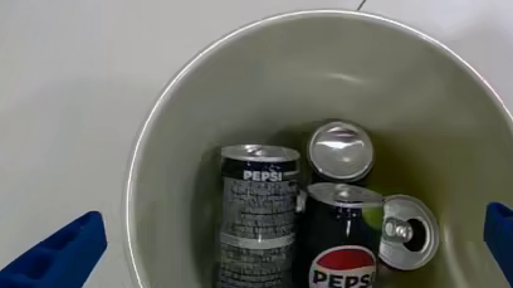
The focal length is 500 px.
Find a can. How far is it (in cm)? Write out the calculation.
Pixel: (341, 150)
Endpoints: (307, 148), (373, 154)
Size in the image = √((373 − 307)² + (154 − 148)²) = 66 px
Actual size ≈ 4.8 cm
Depth = focal length × actual size / size in the image = 500 × 4.8 / 66 = 36.4 cm
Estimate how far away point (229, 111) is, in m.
0.324
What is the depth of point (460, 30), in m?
0.558
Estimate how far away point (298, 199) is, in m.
0.343
